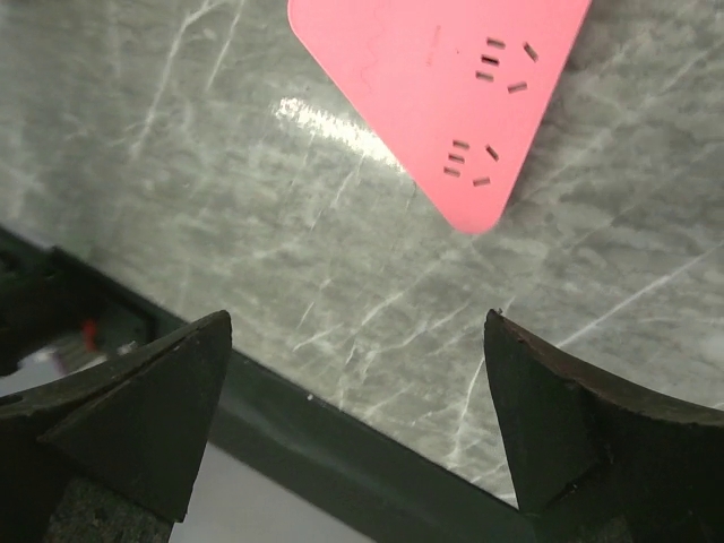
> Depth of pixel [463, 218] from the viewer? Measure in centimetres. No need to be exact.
Pixel [463, 218] sits about 21 centimetres away.
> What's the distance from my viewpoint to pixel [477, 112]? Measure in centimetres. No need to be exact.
Roughly 19 centimetres from the viewpoint.
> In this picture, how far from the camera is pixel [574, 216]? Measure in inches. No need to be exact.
The camera is 9 inches from pixel [574, 216].
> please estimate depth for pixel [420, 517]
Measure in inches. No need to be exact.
Roughly 14 inches.
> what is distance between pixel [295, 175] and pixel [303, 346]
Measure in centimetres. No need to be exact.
They're about 13 centimetres apart.
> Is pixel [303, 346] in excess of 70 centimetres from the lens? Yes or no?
no
